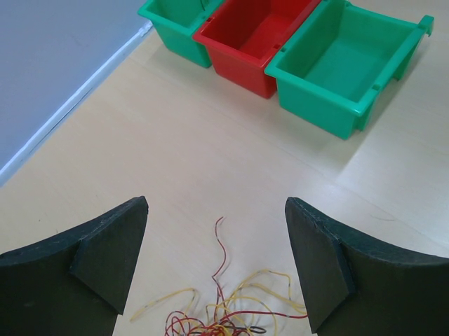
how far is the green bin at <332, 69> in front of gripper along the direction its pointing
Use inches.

around 10.6 in

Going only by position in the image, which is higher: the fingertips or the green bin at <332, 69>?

the green bin at <332, 69>

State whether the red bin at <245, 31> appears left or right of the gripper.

right

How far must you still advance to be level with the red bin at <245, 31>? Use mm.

around 357 mm

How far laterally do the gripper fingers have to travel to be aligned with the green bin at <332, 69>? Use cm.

15.5 cm right

